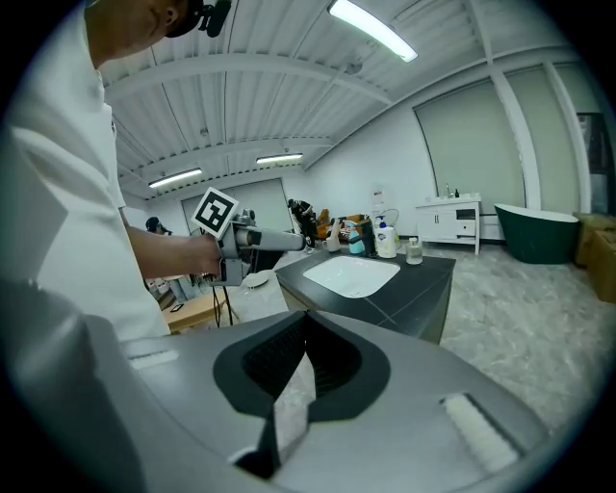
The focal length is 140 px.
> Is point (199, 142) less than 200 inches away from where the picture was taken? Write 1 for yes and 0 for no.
1
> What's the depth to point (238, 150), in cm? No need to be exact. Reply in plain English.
The depth of point (238, 150) is 252 centimeters.
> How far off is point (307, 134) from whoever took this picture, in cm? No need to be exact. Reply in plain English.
The z-distance from the camera to point (307, 134) is 303 centimeters.
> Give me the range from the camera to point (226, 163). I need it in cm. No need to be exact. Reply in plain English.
Point (226, 163) sits 326 centimeters from the camera.
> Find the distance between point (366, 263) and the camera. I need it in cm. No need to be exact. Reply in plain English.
Relative to the camera, point (366, 263) sits at a depth of 67 centimeters.
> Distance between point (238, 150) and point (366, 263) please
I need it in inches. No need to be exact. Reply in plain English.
In the real scene, point (238, 150) and point (366, 263) are separated by 126 inches, point to point.
